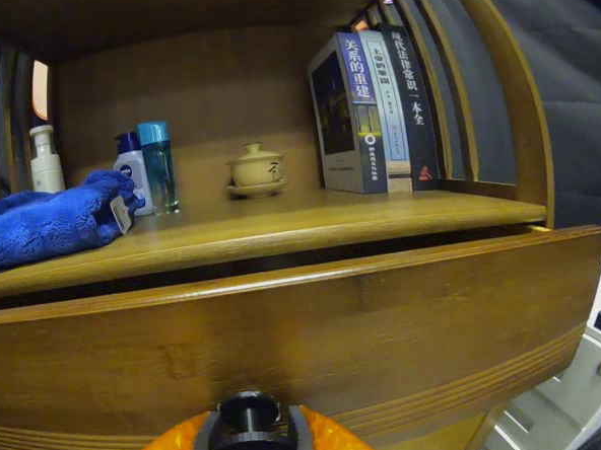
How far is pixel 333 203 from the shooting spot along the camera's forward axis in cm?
31.9

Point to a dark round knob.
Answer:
[251,433]

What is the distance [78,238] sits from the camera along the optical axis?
0.678 feet

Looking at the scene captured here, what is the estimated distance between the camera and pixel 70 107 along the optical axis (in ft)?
1.495

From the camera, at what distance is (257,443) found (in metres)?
0.099

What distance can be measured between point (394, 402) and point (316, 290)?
92mm

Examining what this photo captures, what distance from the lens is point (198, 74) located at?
49.6 centimetres

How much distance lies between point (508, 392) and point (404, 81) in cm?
38.3

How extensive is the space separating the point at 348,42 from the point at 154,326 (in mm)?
402

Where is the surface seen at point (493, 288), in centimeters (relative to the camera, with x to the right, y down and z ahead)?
(10.7, 3.4, 15.8)

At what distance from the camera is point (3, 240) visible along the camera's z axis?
0.184 metres

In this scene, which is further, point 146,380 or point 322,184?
point 322,184

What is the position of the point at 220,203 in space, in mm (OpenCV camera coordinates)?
(-108, -36, 447)

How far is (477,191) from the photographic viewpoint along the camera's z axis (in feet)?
1.071

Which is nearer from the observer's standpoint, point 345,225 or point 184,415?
point 184,415

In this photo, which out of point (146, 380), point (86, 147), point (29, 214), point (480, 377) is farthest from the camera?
point (86, 147)

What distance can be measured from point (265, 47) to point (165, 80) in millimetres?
182

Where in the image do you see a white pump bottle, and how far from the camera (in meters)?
[45, 161], 0.361 meters

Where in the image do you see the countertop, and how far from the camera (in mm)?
[247,235], 204 mm

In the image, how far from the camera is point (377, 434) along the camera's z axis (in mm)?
144

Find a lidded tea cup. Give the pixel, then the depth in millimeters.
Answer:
(256, 169), 443 millimeters

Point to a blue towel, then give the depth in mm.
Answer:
[28,230], 191 mm
